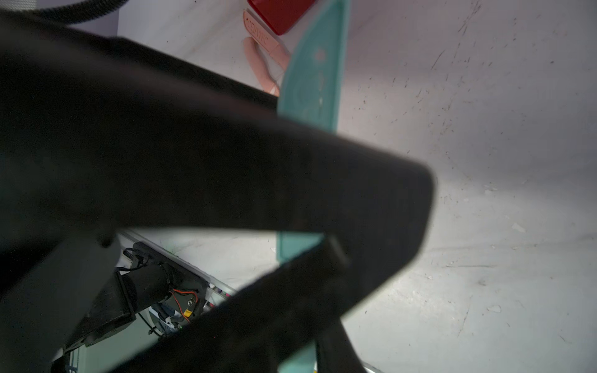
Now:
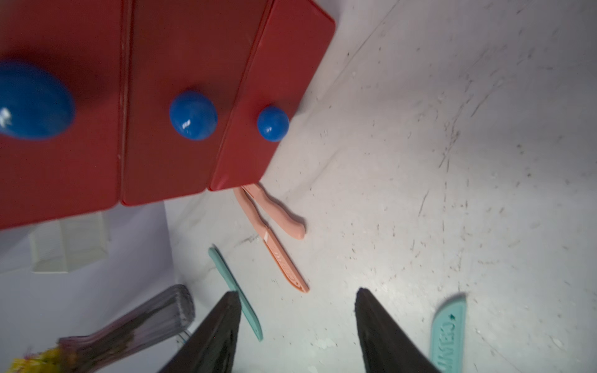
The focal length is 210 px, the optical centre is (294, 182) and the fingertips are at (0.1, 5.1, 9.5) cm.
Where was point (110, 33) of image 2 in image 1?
out of view
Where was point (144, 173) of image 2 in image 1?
out of view
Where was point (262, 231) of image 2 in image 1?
[268, 85]
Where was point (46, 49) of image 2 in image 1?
out of view
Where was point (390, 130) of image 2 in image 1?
out of view
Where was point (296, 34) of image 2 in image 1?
out of view
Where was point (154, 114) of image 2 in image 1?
out of view
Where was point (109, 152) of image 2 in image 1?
out of view
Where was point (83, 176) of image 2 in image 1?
out of view
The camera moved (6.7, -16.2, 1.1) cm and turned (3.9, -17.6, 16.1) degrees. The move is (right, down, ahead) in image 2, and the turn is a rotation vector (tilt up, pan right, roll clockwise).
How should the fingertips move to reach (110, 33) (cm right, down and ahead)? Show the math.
In image 1: out of view, so can't triangulate
Depth ≈ 10.9 cm
Right of the camera ≈ -9.6 cm
Down from the camera ≈ -7.3 cm
Offset = (right, down, depth) − fingertips = (-9.6, -7.3, 10.9) − (0.1, 5.1, 9.5) = (-9.7, -12.4, 1.4) cm
Would closing now pinch that exact spot? no
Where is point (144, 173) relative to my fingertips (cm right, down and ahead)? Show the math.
In image 1: out of view, so can't triangulate
Depth ≈ 17.4 cm
Right of the camera = (x − centre x) × depth / focal length = (144 − 294) × 17.4 / 210 = -12.4 cm
Down from the camera = (y − centre y) × depth / focal length = (173 − 182) × 17.4 / 210 = -0.7 cm
Offset = (right, down, depth) − fingertips = (-12.4, -0.7, 17.4) − (0.1, 5.1, 9.5) = (-12.5, -5.8, 7.9) cm
Would closing now pinch that exact spot? no
